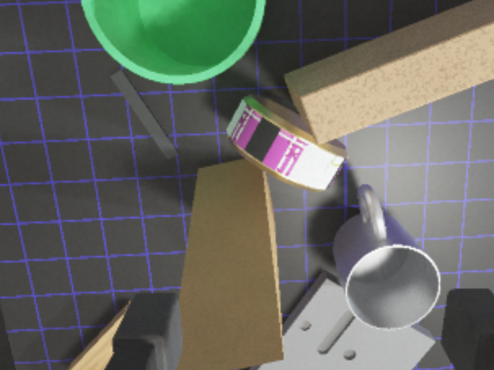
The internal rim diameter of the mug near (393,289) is 7 cm.
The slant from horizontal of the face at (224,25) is 0 degrees.
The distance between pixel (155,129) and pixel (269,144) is 12 cm.
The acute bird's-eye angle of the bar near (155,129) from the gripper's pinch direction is 60 degrees.
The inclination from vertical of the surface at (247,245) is 15 degrees.
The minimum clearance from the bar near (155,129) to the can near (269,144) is 6 cm.
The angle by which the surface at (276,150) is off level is 14 degrees.
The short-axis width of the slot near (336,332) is 1 cm.
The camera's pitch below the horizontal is 71 degrees.
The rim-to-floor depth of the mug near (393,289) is 6 cm.
